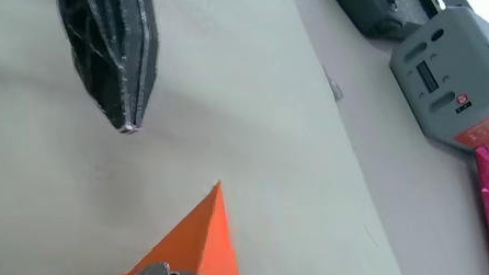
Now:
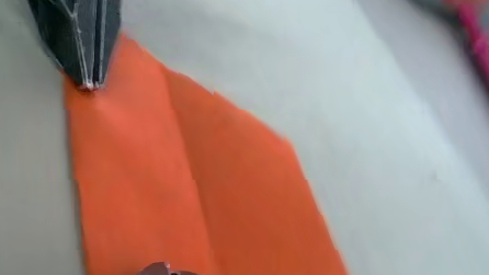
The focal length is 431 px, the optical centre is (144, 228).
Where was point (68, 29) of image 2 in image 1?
moved
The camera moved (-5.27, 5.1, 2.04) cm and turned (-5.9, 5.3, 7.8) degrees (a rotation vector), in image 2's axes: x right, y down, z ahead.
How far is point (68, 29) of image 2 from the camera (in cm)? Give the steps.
In image 1: it moved, so can't triangulate
Estimated depth ≈ 12.8 cm
